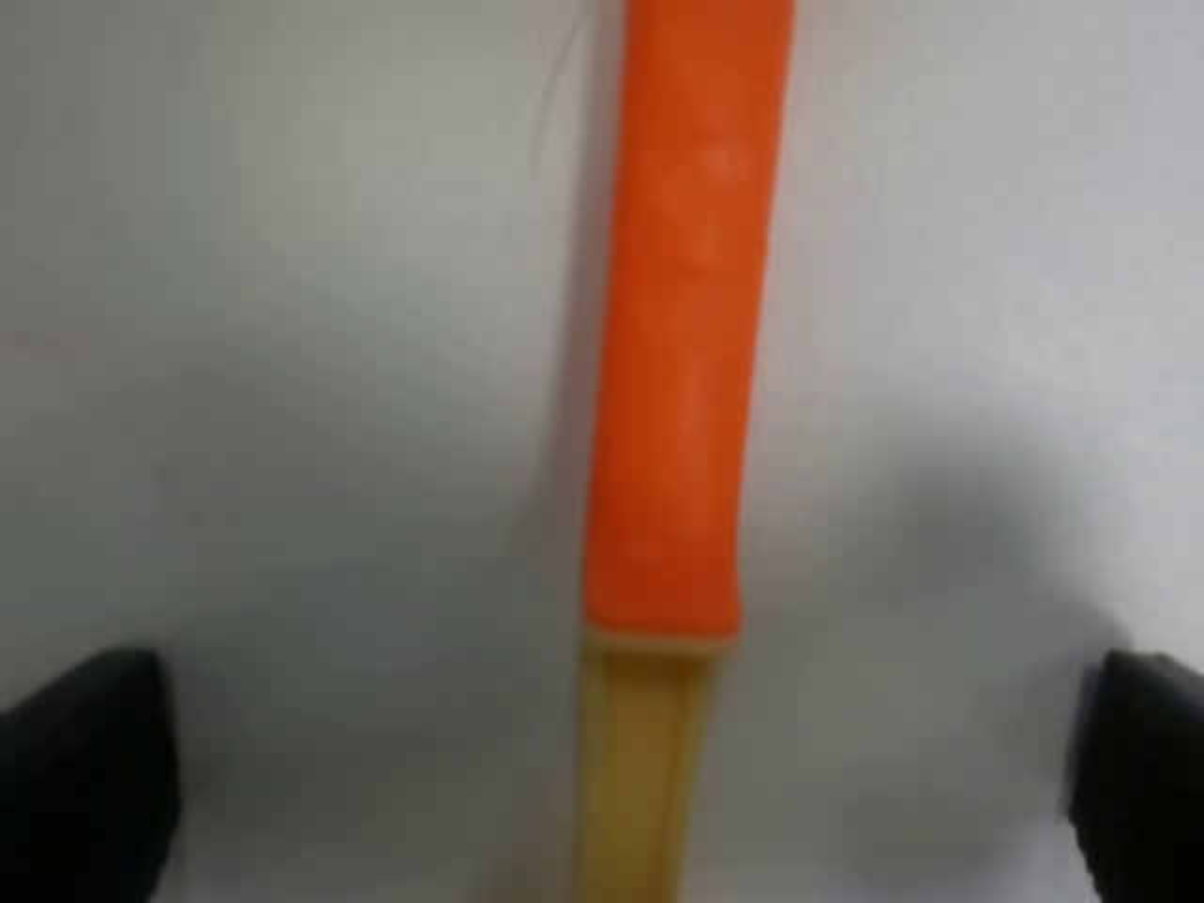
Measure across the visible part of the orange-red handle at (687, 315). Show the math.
Physical span: about 1.4 cm
Edges: (609, 309), (757, 321)
Apparent span = sqrt((757 - 609)^2 + (321 - 309)^2) = 148 px
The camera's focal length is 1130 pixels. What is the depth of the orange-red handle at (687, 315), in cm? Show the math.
Distance from the camera = focal length * physical span / apparent span = 1130 * 1.4 / 148 = 10.7 cm
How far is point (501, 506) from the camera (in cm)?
11.3
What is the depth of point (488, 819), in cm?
12.2
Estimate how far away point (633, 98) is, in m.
0.100
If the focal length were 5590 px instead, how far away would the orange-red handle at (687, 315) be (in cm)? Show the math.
Distance from the camera = focal length * physical span / apparent span = 5590 * 1.4 / 148 = 52.9 cm
